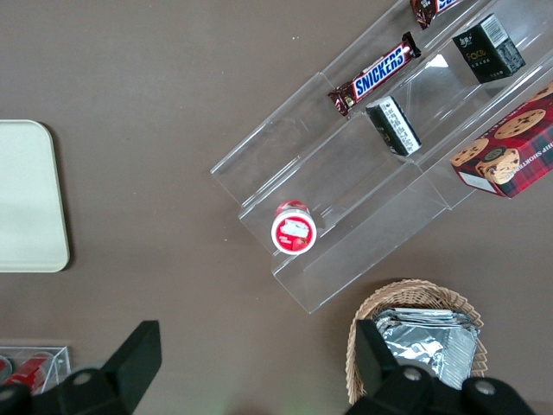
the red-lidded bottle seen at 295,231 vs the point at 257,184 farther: The point at 257,184.
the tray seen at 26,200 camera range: 22.7 in.
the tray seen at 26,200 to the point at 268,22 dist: 20.0 in.
